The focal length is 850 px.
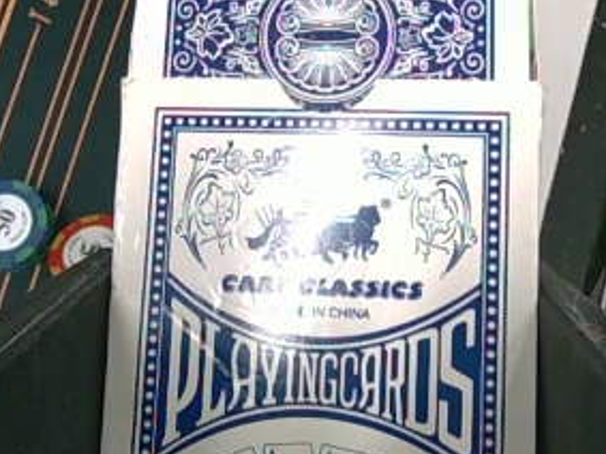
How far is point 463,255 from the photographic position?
0.124 m

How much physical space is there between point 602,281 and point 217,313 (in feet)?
0.999

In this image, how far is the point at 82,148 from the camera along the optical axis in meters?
0.416

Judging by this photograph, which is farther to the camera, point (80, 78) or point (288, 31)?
point (80, 78)

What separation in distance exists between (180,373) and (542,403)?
0.173ft

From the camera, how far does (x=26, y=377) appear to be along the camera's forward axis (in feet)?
0.327

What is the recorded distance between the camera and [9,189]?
39.6cm

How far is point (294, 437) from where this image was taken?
4.92 inches

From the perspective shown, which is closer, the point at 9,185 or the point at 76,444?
the point at 76,444

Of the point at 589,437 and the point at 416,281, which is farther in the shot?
the point at 416,281

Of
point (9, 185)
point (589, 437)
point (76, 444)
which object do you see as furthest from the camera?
point (9, 185)

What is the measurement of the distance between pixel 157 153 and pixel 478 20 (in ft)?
0.176

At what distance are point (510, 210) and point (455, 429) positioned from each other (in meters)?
0.033

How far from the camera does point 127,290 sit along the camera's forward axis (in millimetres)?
131

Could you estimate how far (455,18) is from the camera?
0.127 m

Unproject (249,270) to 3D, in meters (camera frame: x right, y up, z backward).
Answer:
(-0.008, -0.006, -0.128)

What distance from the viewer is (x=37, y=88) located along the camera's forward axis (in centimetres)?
42.2

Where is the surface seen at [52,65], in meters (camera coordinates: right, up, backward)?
(-0.124, 0.081, -0.422)

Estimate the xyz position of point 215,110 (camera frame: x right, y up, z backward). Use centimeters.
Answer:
(-1.3, 1.8, -13.1)

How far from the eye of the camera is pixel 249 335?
12.7 cm

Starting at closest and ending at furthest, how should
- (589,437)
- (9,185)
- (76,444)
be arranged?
(589,437) → (76,444) → (9,185)

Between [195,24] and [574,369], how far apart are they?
0.252 ft

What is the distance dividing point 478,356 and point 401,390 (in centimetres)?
1.2
